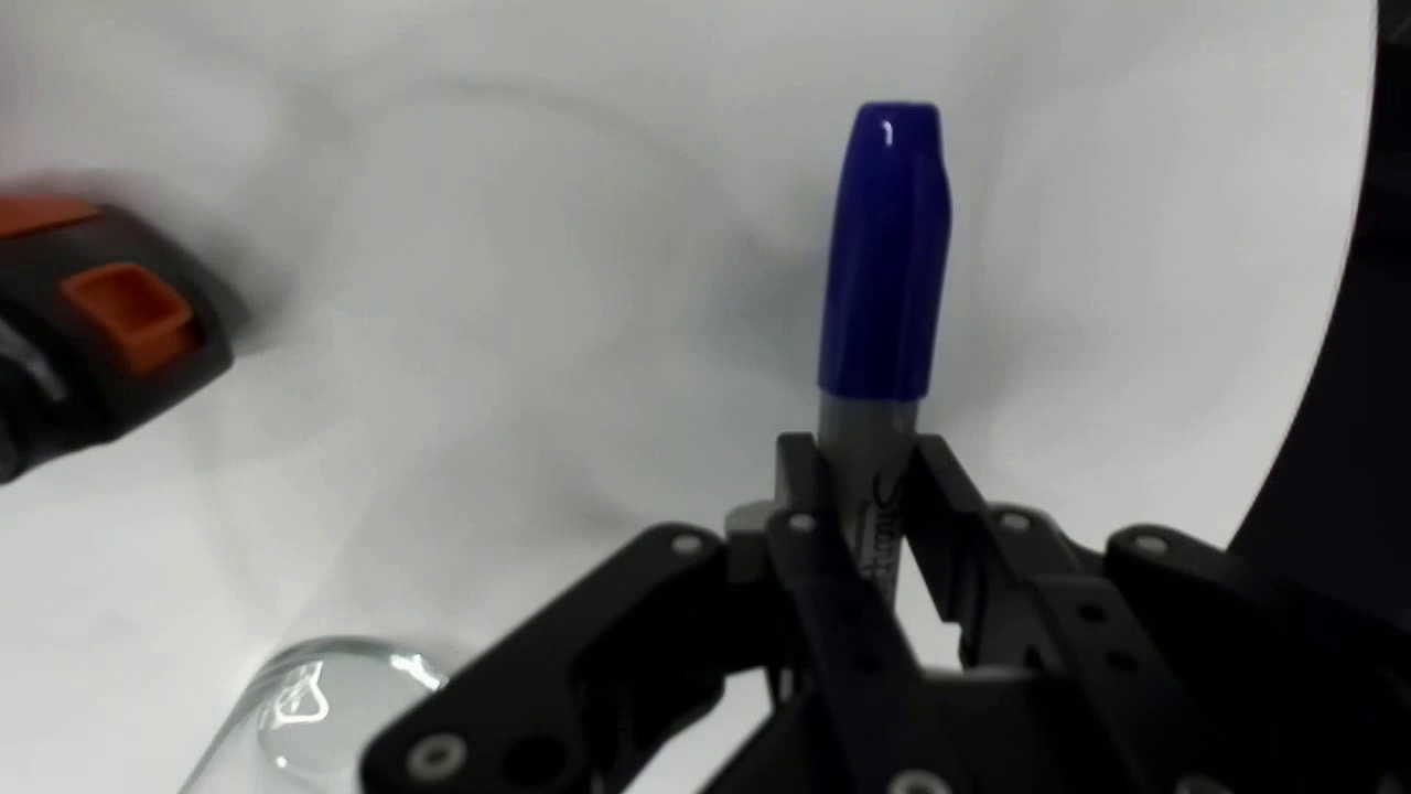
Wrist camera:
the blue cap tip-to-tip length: 49 mm
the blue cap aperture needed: 19 mm
